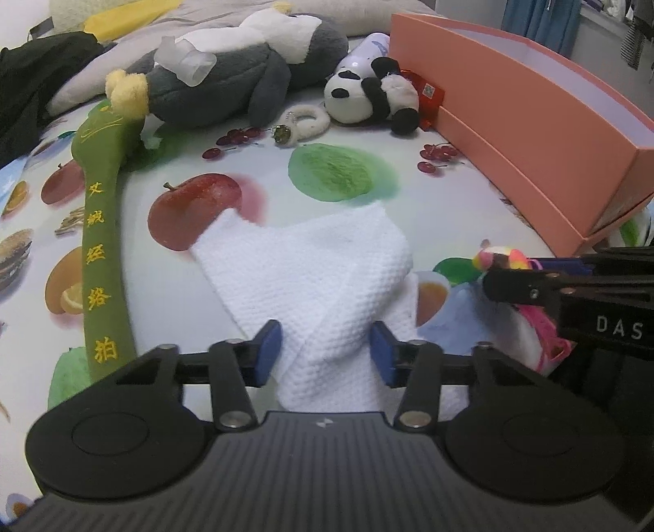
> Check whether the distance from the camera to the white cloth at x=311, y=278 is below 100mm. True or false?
false
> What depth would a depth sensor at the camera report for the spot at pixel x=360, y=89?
280mm
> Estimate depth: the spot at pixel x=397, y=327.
159mm
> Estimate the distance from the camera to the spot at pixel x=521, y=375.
72mm
